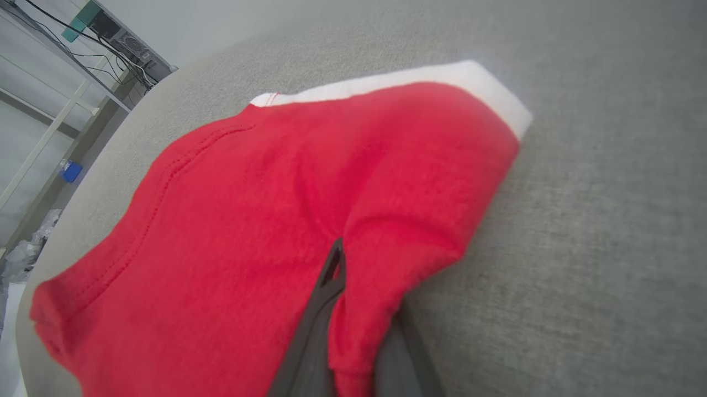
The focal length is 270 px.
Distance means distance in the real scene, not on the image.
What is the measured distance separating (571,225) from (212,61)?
41.7 centimetres

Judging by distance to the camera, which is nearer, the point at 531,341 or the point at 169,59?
the point at 531,341

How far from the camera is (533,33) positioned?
11.7 cm

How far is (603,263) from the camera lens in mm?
71

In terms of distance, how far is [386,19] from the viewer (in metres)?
0.185

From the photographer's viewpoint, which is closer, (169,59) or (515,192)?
(515,192)

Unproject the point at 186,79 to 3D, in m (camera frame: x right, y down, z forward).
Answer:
(-0.224, -0.190, 0.360)

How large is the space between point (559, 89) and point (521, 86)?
14mm

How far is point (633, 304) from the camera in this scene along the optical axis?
6.4 centimetres

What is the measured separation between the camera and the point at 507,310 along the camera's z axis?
3.01 inches

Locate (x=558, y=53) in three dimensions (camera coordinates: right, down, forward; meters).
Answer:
(0.083, -0.067, 0.106)

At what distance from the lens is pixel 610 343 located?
0.208 feet

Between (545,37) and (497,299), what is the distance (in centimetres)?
11.5

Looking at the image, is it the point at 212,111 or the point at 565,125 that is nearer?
the point at 565,125

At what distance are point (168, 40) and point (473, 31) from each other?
1023 mm

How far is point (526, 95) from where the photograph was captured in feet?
0.339

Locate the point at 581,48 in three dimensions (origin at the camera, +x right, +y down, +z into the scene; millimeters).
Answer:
(90, -68, 102)

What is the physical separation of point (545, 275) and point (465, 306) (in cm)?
2.4

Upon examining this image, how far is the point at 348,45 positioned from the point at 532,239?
0.177 m

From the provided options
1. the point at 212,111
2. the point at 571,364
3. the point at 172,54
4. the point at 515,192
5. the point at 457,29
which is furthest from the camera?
the point at 172,54

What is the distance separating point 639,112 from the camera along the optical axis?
8.2 cm

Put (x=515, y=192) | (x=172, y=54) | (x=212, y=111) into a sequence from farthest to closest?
(x=172, y=54) → (x=212, y=111) → (x=515, y=192)

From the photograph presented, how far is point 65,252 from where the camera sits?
296 millimetres
